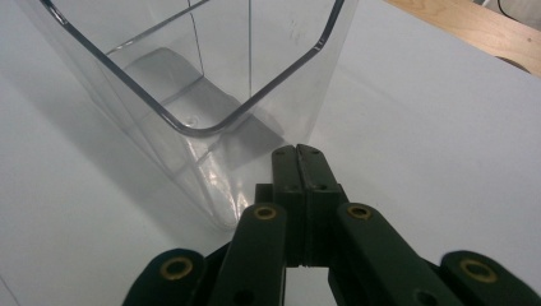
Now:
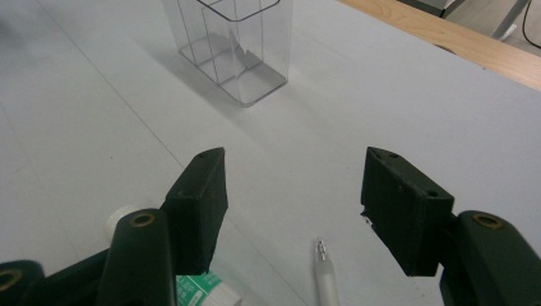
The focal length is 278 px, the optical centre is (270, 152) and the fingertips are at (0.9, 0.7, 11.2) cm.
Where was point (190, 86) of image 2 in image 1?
[114, 177]
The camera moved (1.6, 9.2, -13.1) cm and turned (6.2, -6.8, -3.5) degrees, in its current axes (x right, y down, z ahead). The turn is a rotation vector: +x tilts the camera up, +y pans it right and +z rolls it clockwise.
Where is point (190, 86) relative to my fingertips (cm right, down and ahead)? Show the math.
Match in image 1: (114, 177)
Lens distortion: small
Without the rotation = (114, 177) rotated by (-6.2, 6.8, 3.5) degrees = (151, 197)
Disparity in y = 197 − 86 = 111 px
Pixels from centre = 197 − 152 = 45 px
Depth = (focal length × move down − pixels from centre × move ahead) / disparity = (278 × 9.2 − 45 × (-13.1)) / 111 = (2557.6 − (-589.5)) / 111 = 3147.1 / 111 = 28.4 cm
Right of the camera = (x − centre x) × depth / focal length = (190 − 270) × 28.4 / 278 = -8.2 cm
Down from the camera = (y − centre y) × depth / focal length = (86 − 152) × 28.4 / 278 = -6.7 cm
From the fingertips = (right, down, depth) − fingertips = (-8.2, -6.7, 28.4) − (0.9, 0.7, 11.2) = (-9.1, -7.4, 17.2) cm
Would closing now pinch that exact spot? no
